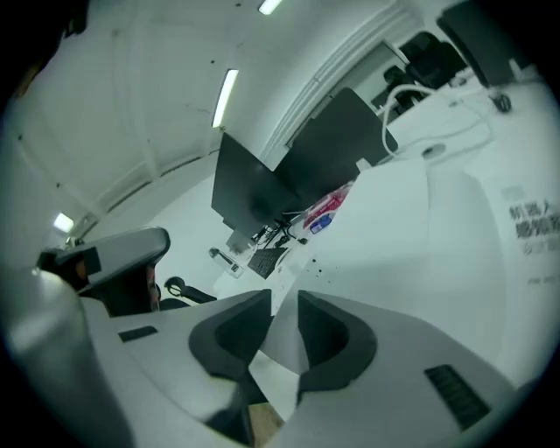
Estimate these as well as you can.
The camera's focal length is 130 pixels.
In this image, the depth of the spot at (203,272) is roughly 219.9 centimetres.
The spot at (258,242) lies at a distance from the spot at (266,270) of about 59.5 centimetres.
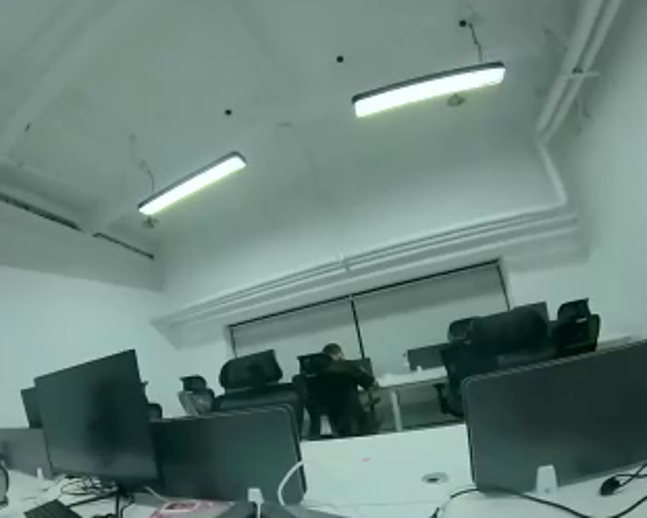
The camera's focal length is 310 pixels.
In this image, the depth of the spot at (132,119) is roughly 258.5 centimetres.
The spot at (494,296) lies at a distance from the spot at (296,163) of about 275.7 centimetres.
